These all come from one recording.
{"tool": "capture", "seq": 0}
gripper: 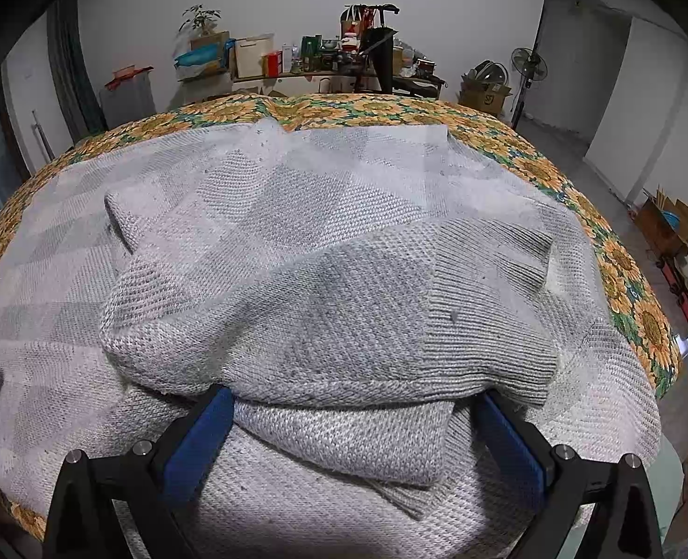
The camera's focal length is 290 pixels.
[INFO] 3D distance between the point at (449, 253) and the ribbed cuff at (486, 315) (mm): 30
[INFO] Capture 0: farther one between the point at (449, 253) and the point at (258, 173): point at (258, 173)
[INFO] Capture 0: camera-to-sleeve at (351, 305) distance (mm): 100
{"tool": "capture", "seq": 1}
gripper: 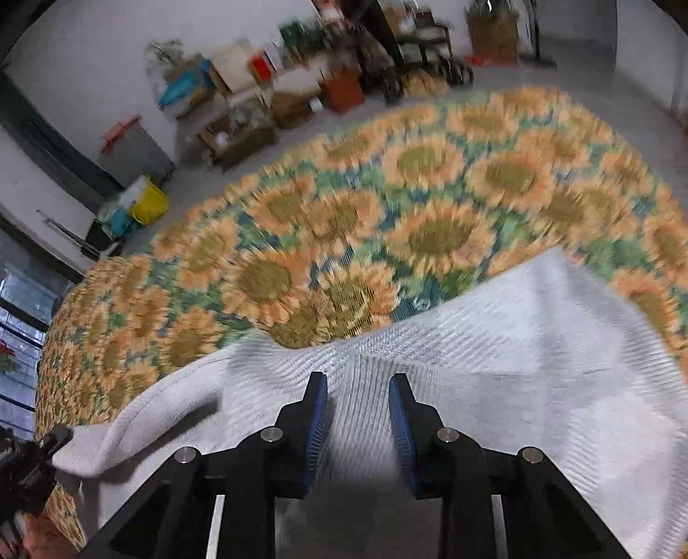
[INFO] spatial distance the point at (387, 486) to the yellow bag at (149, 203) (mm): 2364
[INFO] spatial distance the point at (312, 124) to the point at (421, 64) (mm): 807
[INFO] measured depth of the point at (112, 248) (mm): 1927
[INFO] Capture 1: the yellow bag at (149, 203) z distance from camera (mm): 1781
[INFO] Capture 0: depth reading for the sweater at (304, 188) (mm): 178
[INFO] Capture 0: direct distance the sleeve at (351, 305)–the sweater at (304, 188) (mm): 107
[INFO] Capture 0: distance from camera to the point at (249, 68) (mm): 1666
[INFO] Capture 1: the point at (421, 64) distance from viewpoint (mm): 1375
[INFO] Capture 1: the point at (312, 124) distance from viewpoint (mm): 1668
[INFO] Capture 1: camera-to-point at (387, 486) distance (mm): 84
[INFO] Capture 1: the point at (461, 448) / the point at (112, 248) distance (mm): 2826
